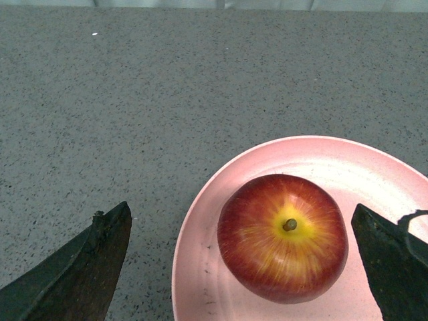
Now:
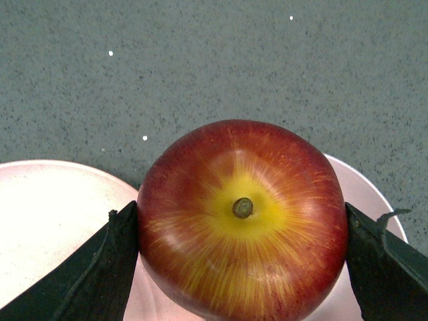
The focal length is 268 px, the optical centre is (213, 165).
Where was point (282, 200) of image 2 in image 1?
moved
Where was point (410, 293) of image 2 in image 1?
on the gripper
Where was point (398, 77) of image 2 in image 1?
out of view
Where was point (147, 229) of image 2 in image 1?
on the gripper
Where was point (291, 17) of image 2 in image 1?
out of view
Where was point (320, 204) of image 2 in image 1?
moved
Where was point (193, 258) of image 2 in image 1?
moved
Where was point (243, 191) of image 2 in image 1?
moved
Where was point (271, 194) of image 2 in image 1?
moved
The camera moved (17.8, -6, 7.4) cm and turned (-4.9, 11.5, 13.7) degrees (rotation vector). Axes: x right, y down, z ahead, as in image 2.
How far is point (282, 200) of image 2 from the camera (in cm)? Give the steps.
Match in image 1: it moved, so can't triangulate
Depth ≈ 8.0 cm
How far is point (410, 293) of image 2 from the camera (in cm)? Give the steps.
Match in image 1: it moves with the camera, so can't triangulate
Depth ≈ 6.3 cm
